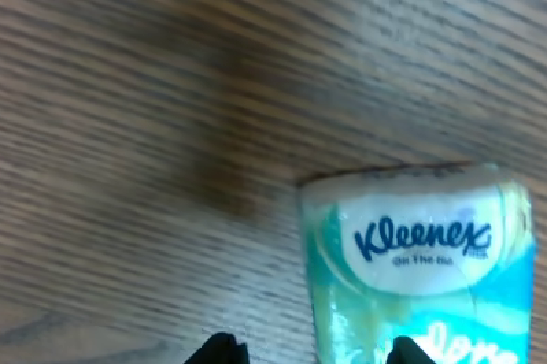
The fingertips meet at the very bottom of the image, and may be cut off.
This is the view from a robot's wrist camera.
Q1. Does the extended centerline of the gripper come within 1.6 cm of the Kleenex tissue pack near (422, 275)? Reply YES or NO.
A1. NO

